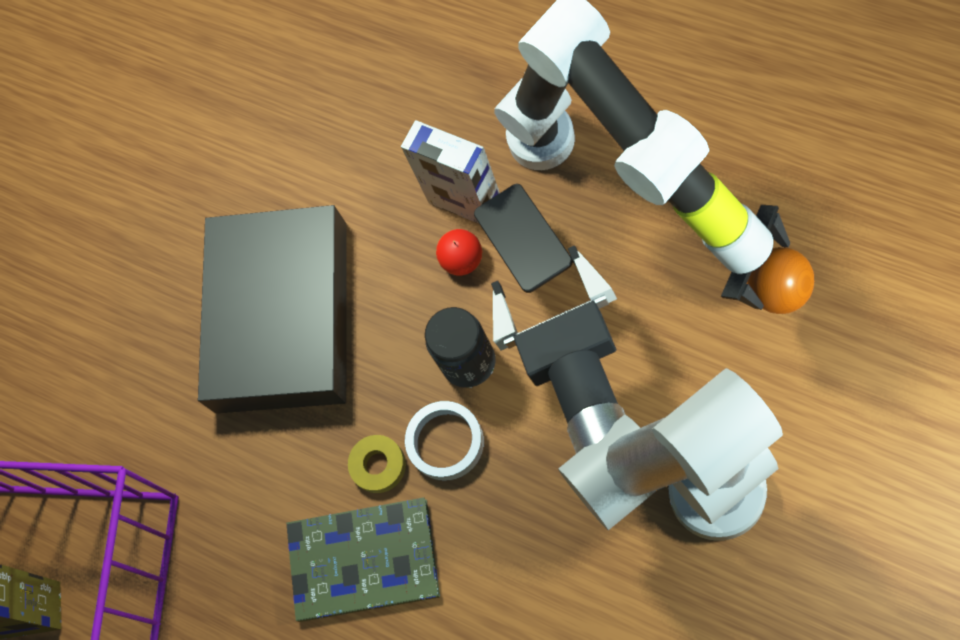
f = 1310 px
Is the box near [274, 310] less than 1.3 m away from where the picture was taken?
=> No
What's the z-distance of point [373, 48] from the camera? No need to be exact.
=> Around 1.9 m
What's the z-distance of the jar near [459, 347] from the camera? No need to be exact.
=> Around 1.6 m
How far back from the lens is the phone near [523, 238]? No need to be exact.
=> Around 1.6 m
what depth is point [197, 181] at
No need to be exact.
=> Around 1.9 m
